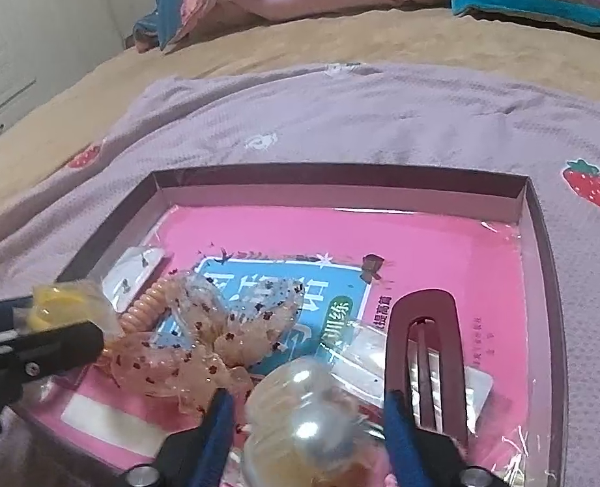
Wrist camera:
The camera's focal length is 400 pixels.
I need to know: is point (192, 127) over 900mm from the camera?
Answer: no
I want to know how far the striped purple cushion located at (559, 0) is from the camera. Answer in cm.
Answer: 69.2cm
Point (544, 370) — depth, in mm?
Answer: 153mm
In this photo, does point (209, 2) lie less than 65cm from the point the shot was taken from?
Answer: no
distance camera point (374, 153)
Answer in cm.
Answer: 34.3cm
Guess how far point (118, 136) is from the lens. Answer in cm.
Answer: 48.4cm
